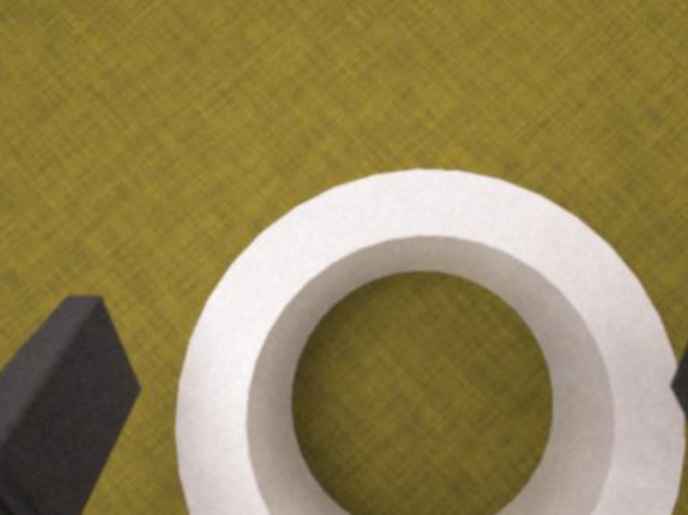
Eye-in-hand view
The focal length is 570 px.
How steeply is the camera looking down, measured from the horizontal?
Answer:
78 degrees
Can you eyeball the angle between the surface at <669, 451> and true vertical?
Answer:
90 degrees
